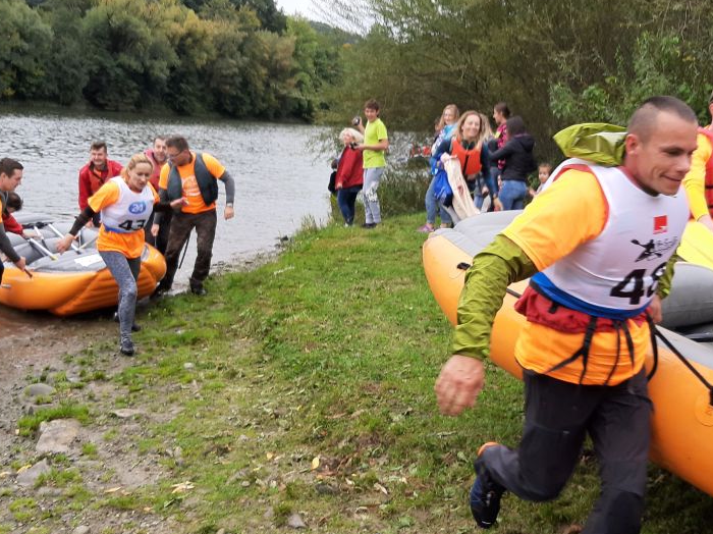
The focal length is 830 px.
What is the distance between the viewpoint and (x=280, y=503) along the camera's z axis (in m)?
4.06

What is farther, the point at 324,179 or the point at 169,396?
the point at 324,179

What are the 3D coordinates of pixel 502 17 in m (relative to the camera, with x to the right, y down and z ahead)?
(2.48, -4.20, 14.10)

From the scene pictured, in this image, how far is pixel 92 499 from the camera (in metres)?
4.29

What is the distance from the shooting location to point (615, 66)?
12620 mm

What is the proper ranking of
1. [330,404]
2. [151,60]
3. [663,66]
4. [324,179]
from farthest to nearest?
[151,60] > [324,179] > [663,66] > [330,404]

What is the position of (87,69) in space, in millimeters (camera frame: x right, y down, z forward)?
(-17015, -12444, 54254)

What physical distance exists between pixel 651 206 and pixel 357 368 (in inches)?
129

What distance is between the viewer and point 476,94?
1563 centimetres

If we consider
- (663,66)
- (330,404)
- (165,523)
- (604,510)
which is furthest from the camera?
(663,66)

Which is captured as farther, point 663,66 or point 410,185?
point 410,185

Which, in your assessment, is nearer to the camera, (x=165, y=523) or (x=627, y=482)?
(x=627, y=482)

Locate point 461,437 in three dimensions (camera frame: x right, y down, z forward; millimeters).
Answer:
(590, 954, 4572)

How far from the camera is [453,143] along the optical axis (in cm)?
1075

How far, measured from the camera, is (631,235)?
273 centimetres

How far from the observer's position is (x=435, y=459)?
438cm

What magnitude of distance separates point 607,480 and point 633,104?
8436mm

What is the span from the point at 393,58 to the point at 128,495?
1269 cm

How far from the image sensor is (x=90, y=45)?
55.4 m

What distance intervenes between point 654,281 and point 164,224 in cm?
695

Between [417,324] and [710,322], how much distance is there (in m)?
2.78

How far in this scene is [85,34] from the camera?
55723mm

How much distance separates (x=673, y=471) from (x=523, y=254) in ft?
4.06
